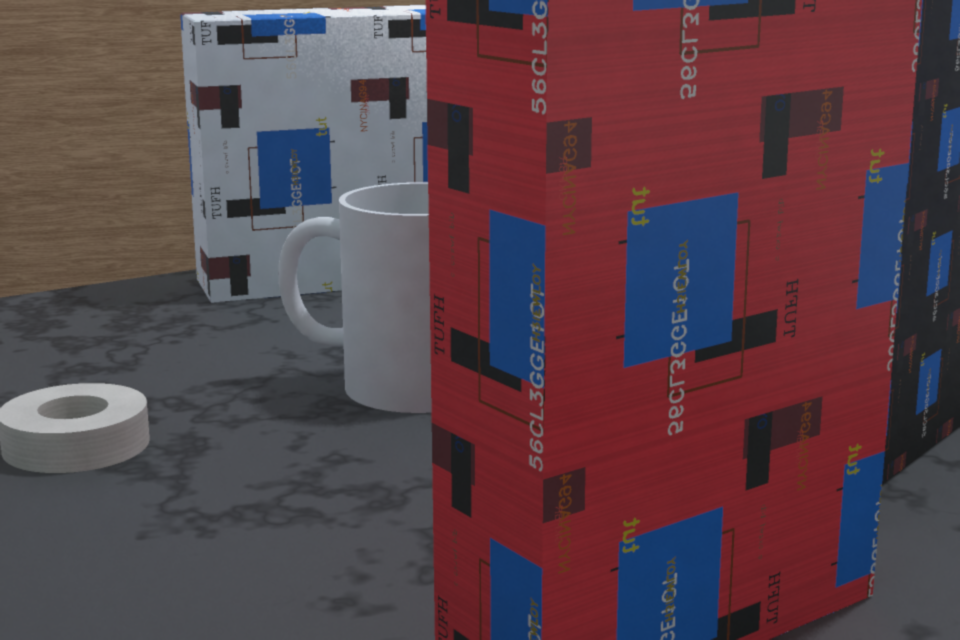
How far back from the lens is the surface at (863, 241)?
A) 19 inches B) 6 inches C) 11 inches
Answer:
A
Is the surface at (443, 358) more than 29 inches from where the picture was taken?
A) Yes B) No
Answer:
B
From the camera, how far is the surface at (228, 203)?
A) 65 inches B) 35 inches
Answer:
B
